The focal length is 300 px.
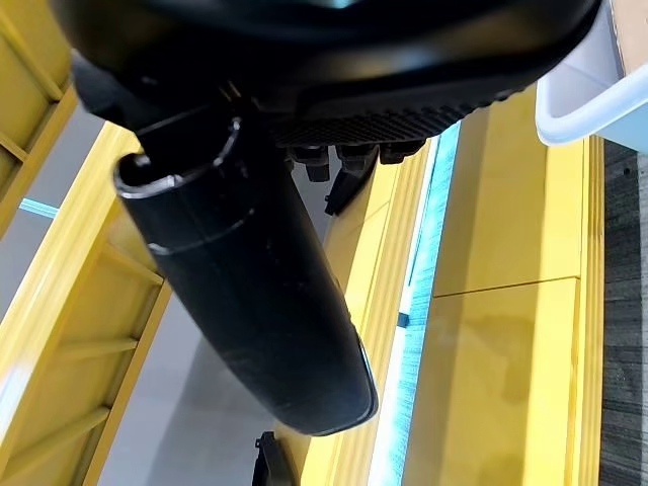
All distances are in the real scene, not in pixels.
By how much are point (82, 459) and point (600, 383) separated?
87.5cm

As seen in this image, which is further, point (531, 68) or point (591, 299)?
point (591, 299)

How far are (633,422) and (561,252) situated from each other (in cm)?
33.2

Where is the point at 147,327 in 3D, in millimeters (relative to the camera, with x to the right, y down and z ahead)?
(-363, 162, 639)

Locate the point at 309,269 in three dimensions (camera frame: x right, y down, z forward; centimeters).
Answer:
(-0.3, 0.4, 6.6)

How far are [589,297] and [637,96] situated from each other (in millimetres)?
363

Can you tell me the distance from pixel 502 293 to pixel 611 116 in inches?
18.61

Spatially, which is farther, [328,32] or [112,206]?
[112,206]

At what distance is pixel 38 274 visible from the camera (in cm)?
33.9

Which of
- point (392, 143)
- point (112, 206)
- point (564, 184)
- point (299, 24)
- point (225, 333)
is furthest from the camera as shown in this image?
point (564, 184)

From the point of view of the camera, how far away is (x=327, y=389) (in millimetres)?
79

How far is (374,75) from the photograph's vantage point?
0.049 metres

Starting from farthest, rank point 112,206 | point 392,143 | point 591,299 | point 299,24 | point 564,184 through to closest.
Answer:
point 564,184 → point 591,299 → point 112,206 → point 392,143 → point 299,24

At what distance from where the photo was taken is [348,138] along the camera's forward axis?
72mm

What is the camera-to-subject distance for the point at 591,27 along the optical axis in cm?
4.6

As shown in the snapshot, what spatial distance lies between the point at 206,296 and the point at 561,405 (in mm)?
625

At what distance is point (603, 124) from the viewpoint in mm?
287

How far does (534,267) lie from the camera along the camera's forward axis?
24.34 inches

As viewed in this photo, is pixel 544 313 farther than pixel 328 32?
Yes

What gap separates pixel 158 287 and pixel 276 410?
683 mm

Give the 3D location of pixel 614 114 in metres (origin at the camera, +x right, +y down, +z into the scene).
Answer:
(0.266, -0.122, 0.276)

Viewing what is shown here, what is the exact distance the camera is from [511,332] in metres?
0.618

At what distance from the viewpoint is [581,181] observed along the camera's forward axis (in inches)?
22.78
